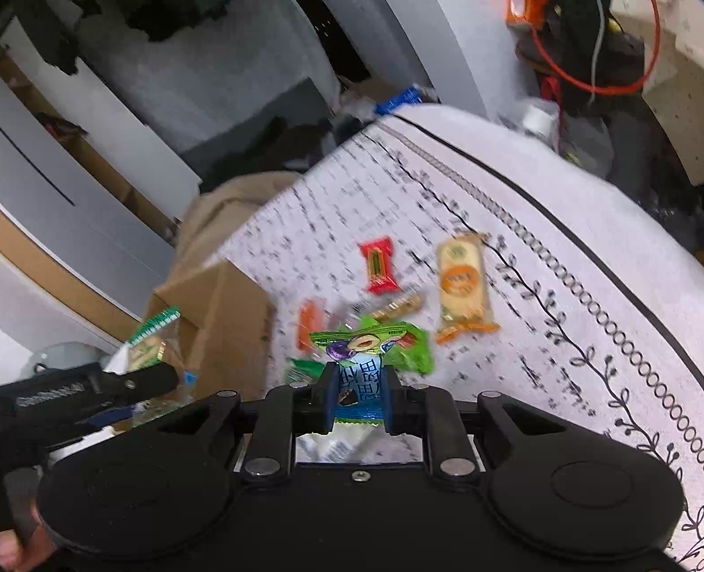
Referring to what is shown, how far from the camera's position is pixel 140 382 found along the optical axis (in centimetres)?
13.1

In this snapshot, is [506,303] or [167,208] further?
[167,208]

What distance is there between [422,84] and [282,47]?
950 mm

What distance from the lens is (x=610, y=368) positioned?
6.95 inches

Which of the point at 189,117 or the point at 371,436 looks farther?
the point at 189,117

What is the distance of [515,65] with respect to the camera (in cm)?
68.3

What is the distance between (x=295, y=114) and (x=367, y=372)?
6.376ft

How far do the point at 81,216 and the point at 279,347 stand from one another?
4.096 ft

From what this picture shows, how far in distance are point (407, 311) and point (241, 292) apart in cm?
18.4

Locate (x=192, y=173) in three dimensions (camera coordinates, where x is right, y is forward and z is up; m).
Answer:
(-0.923, 1.682, 0.651)

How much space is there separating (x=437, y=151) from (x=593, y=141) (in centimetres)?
46.1

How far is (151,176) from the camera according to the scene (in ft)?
5.226

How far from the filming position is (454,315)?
241 mm

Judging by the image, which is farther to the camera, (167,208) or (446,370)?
(167,208)

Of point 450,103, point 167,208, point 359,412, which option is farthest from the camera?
point 167,208

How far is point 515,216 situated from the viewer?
27.8cm

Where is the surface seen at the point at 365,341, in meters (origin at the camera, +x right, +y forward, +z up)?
(0.006, 0.139, -0.023)

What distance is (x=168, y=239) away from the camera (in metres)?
1.747

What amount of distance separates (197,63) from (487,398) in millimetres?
2045

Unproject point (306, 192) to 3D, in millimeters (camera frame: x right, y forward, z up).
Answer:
(-73, 512, 150)

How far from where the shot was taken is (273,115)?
1.724m

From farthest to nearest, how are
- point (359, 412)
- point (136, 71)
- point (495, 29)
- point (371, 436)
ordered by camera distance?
1. point (136, 71)
2. point (495, 29)
3. point (371, 436)
4. point (359, 412)

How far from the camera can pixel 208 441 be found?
0.206 feet
